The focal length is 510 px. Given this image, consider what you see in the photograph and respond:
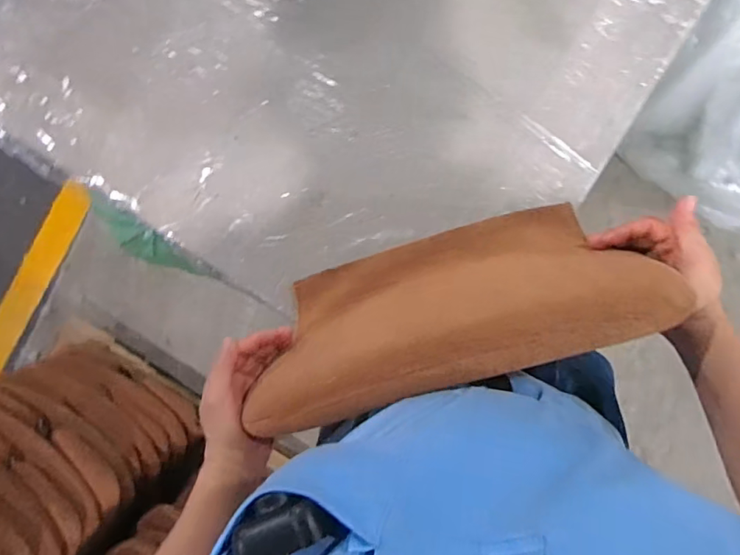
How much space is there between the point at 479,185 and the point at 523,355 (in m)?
0.262

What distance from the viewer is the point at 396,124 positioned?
63.0 centimetres

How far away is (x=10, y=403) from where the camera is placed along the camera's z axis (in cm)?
111.4

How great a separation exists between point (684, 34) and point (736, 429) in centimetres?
42.7

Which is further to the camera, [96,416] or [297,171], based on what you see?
[96,416]

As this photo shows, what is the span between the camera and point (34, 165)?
731 millimetres

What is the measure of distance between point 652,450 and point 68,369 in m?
1.509

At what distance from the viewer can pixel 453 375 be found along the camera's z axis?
1.398 feet

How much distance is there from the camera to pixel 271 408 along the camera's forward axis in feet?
1.595

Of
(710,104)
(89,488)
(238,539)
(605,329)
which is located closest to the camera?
(238,539)

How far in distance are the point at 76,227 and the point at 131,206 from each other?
42.37 inches

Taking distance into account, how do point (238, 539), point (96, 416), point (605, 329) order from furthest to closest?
1. point (96, 416)
2. point (605, 329)
3. point (238, 539)

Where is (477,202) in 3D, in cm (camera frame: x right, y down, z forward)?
(13.1, -9.1, 61.7)

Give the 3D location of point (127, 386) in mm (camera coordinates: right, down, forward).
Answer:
(-639, 288, 1358)

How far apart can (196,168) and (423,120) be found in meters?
0.304

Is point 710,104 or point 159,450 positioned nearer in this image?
point 710,104

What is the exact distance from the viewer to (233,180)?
67.1 centimetres

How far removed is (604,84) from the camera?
579mm

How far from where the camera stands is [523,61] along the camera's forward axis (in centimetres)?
58.9

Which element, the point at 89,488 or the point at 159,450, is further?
the point at 159,450

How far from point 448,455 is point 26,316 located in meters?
1.732

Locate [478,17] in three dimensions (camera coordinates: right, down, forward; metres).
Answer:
(0.129, -0.307, 0.594)

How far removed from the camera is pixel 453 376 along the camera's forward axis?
0.427m
